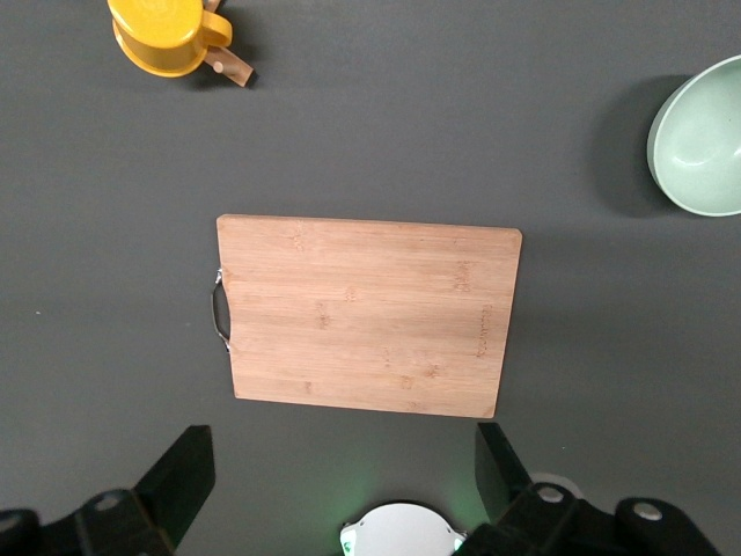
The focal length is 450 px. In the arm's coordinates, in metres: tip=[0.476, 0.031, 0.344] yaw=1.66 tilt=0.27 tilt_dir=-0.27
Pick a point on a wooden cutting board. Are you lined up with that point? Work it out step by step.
Wooden cutting board: at (368, 315)
Spot straight below the gripper: (394, 234)
Offset right in the image ≈ -0.031 m
Offset up in the image ≈ -0.096 m
Image right, in the arm's axes = (cos(yaw), sin(yaw)) = (cos(1.66), sin(1.66)) = (-0.089, 0.996)
Image up, in the arm's axes = (-sin(yaw), cos(yaw)) = (-0.996, -0.089)
Move = offset right × image right + offset up × image up = -0.031 × (-0.089, 0.996) + (-0.096) × (-0.996, -0.089) = (0.098, -0.022) m
Target = tip + move = (0.476, 0.031) + (0.098, -0.022) = (0.574, 0.009) m
Distance to move = √(0.098² + (-0.022)²) = 0.100 m
Lined up (within 0.02 m)? 0.100 ≥ 0.02, so no
